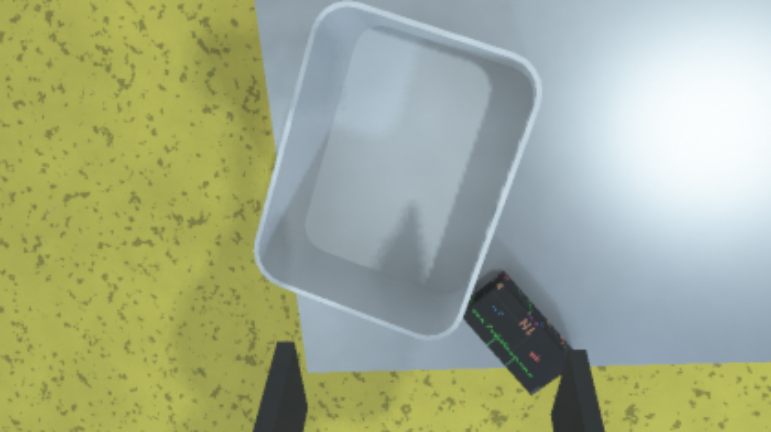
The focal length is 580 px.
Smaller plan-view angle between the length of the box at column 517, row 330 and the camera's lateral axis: 47 deg
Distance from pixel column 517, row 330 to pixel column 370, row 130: 116 millimeters
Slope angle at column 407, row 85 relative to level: 0 deg
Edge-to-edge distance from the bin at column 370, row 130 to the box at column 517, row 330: 4 millimeters
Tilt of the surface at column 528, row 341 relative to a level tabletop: 0 deg
